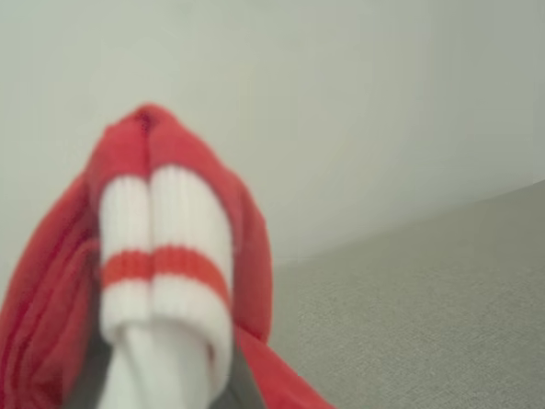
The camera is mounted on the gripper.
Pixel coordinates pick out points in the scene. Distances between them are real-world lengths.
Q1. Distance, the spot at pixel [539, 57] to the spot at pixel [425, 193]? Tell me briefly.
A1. The distance is about 31.5 cm.

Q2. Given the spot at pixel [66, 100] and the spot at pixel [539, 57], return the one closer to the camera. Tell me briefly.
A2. Going with the spot at pixel [66, 100].

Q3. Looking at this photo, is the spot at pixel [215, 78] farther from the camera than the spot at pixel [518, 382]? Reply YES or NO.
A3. YES.

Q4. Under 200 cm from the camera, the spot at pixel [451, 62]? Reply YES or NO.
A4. YES.

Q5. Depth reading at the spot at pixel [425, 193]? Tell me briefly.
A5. That's 86.0 cm.

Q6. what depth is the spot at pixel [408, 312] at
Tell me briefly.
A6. About 43.4 cm.

